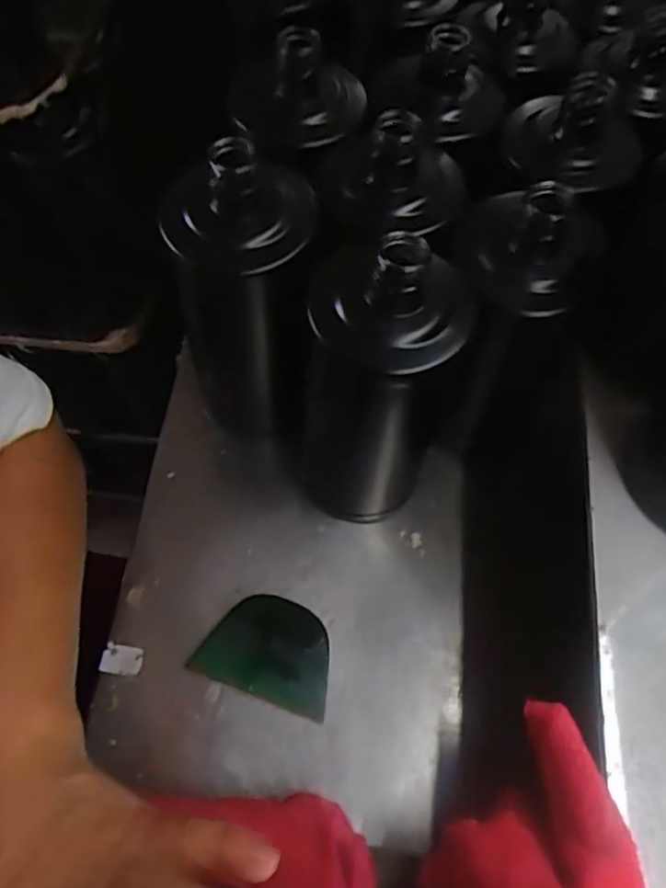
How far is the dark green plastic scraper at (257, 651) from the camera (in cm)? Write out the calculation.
Opposite edges: (186, 662), (324, 718)
Actual span ≈ 8.8 cm
Span in pixels = √((324 - 186)² + (718 - 662)²) = 149 px
Focal length ≈ 660 px
Depth = focal length · actual span / span in pixels = 660 · 8.8 / 149 = 39.0 cm
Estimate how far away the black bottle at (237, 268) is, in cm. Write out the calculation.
Opposite edges: (249, 139), (218, 422)
Actual span ≈ 16.5 cm
Span in pixels = √((249 - 218)² + (422 - 139)²) = 285 px
Depth = focal length · actual span / span in pixels = 660 · 16.5 / 285 = 38.2 cm
